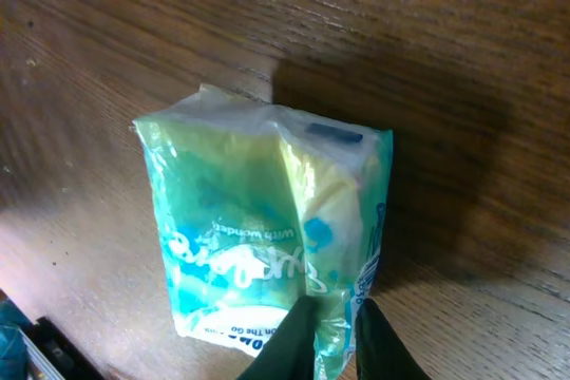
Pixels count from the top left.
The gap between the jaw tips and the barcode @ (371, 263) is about 2.4 cm.
